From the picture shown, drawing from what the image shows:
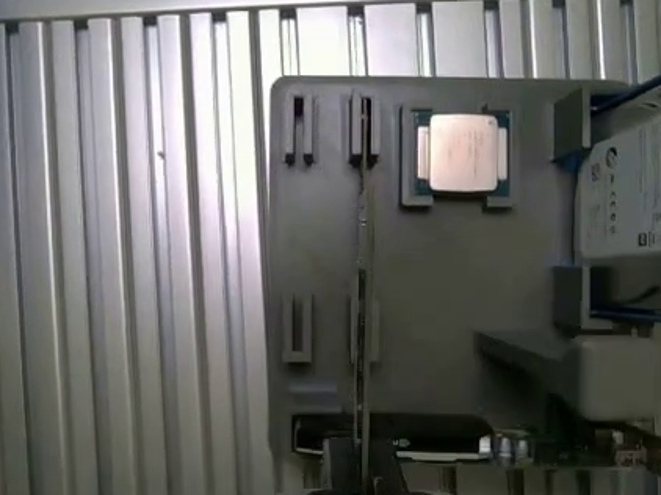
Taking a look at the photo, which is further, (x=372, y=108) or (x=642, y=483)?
(x=642, y=483)

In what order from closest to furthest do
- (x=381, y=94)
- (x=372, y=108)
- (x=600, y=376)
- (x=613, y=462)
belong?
(x=600, y=376), (x=613, y=462), (x=372, y=108), (x=381, y=94)

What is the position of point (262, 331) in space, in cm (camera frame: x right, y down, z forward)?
(-3.9, 4.8, 35.3)

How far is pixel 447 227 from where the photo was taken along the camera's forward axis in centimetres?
35.0

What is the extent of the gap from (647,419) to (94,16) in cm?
34.5

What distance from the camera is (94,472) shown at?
34.4 centimetres

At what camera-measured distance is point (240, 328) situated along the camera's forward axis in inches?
13.88

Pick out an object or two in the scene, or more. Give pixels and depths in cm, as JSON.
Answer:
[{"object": "processor chip", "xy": [464, 152], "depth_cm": 33.9}, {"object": "ram", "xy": [359, 293], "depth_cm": 33.7}, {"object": "grey parts fixture", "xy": [439, 309], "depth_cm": 34.7}]

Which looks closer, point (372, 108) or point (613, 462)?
point (613, 462)

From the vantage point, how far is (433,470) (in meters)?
0.352

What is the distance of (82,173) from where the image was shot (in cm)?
35.5

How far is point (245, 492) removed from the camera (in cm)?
34.7

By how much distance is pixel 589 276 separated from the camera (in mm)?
326

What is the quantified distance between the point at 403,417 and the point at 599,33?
0.820 feet

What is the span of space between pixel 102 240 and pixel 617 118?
279 millimetres

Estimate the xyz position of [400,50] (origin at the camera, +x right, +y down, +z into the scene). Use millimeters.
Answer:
(40, -113, 363)

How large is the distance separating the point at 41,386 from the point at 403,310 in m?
0.212

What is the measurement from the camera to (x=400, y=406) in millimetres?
342
